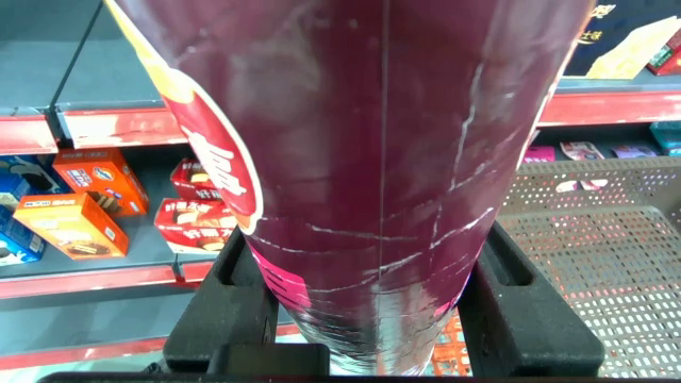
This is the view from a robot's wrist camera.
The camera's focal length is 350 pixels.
what is distance of the point at <181, 237> to the camera
(Unit: cm) Answer in a sentence.
By my estimate, the point at <181, 237> is 66.0 cm from the camera.
Give me the depth of the point at <110, 135>. (Unit: cm) Answer in a sentence.
Looking through the camera, the point at <110, 135> is about 37.1 cm away.
Guess how far the point at <96, 333> is from the lens. (Unit: cm) Answer in a sentence.
From where the picture was taken, the point at <96, 333> is about 93.1 cm away.
is the camera less than 40 cm away from the point at <133, 190>
nope
Along the camera's depth axis, how much farther is the point at <602, 84> than the point at <84, 49> (cm)? Answer in a sentence.
Compared with the point at <84, 49>, the point at <602, 84> is farther from the lens by 7.1 cm.
Depth to the point at <150, 156>, please. (Unit: cm) Answer in a sentence.
The camera depth at the point at <150, 156> is 78.4 cm.
How far would I have to move to get from the point at <110, 135> to the point at <181, 237> in a straight line (cm)? Answer in a sentence.
In the real scene, the point at <110, 135> and the point at <181, 237> are separated by 32.8 cm, point to point.
